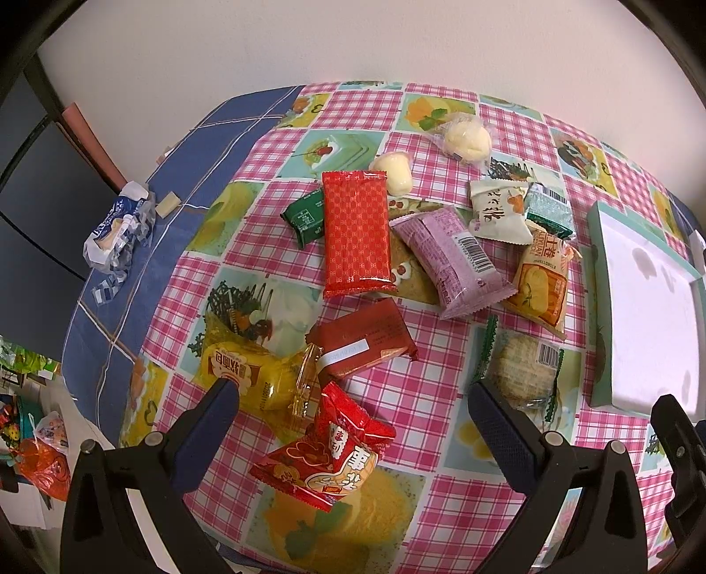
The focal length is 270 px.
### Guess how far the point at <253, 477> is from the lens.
about 17.4 centimetres

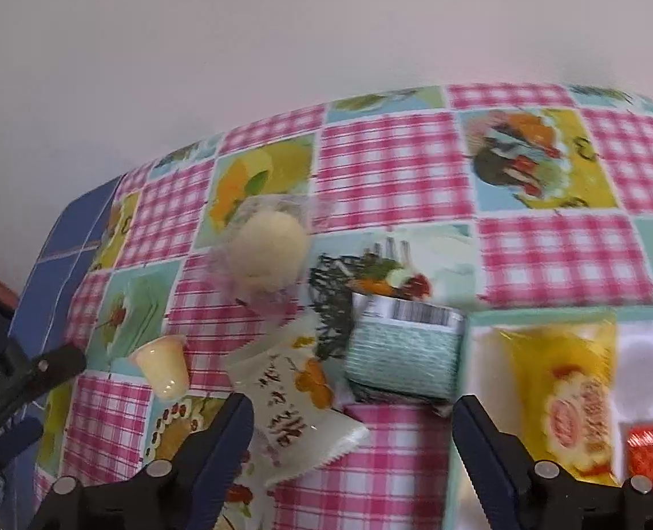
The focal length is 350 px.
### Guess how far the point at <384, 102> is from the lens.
about 31.8 centimetres

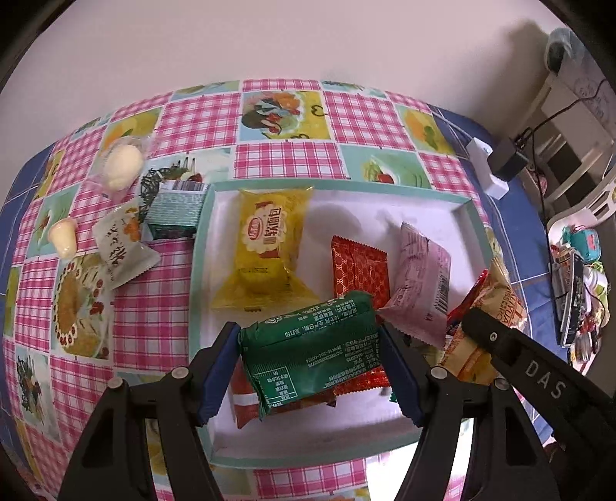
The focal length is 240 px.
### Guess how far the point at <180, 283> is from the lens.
about 18.7 centimetres

